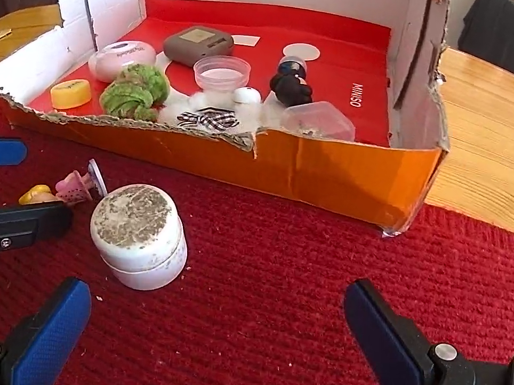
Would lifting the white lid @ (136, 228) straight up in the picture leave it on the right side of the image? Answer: no
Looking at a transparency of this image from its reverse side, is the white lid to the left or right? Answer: right
